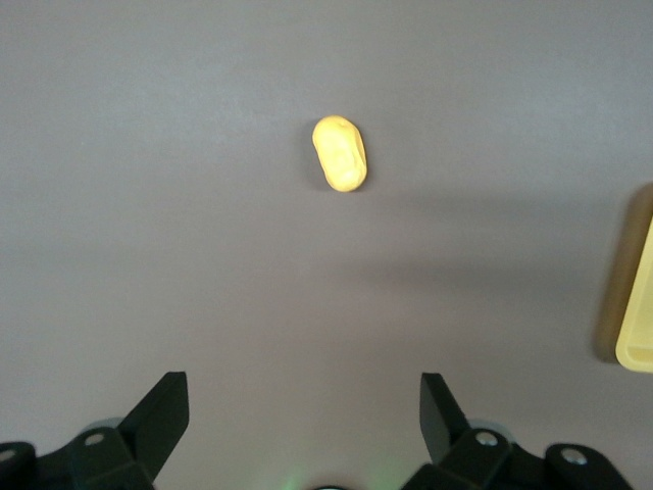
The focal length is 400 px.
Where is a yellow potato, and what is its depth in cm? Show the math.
Pixel: (337, 137)
Edges: (329, 117), (354, 189)
Size in the image = sqrt((354 - 329)**2 + (189 - 117)**2) = 76 px
Physical size ~ 8.6 cm
Distance = focal length * physical size / size in the image = 400 * 8.6 / 76 = 45.3 cm
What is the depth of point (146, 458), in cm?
11.9
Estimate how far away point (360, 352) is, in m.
0.575
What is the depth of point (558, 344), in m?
0.556
